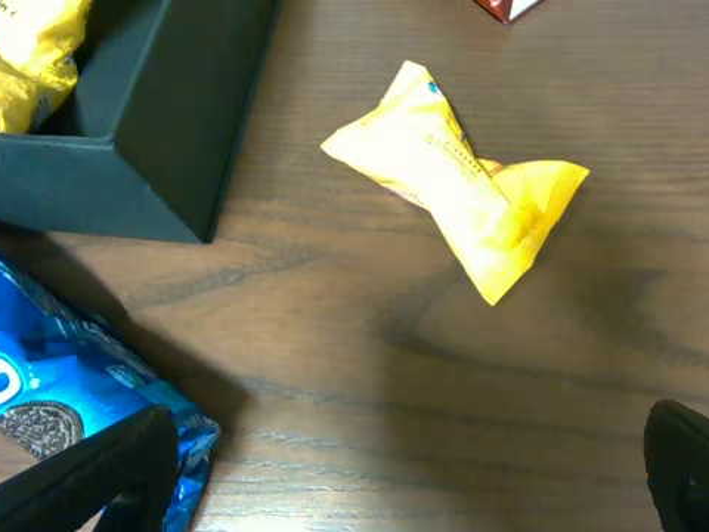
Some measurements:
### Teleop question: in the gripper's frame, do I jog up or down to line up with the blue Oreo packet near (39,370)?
Down

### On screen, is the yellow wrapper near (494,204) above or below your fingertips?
Above

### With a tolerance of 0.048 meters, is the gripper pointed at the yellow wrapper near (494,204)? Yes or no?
Yes

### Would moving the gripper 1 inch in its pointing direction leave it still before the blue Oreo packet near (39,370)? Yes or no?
Yes

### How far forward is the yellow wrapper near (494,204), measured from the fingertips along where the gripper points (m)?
About 0.107 meters

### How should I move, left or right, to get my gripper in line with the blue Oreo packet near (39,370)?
Left

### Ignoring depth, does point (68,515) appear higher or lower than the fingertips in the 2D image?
Lower

